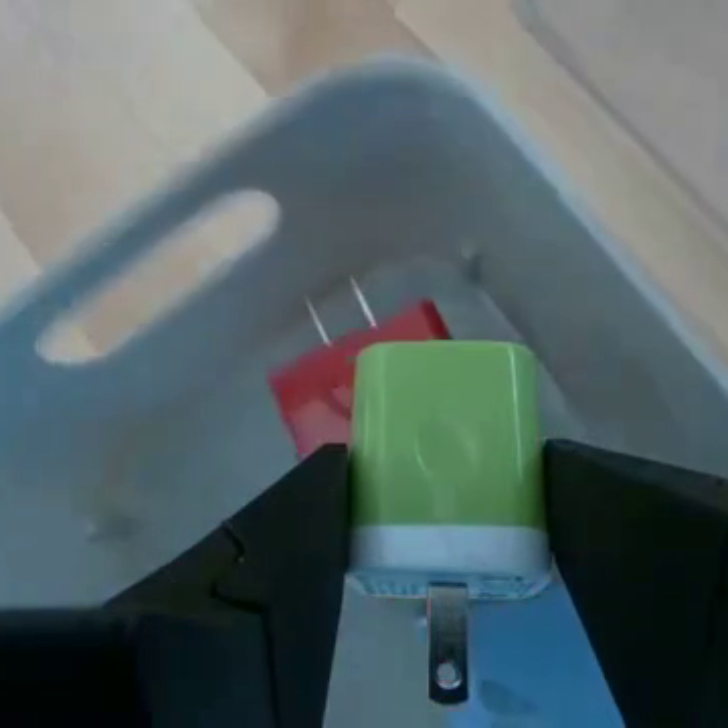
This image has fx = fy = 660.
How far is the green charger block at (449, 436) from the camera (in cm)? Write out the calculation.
True size ≈ 3.8 cm
Edges: (448, 340), (452, 583)
Apparent size = √((452 − 448)² + (583 − 340)²) = 243 px
Distance = focal length × true size ÷ apparent size = 660 × 3.8 ÷ 243 = 10.3 cm
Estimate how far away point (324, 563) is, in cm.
7.8
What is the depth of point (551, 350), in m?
0.173
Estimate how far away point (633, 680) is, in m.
0.078
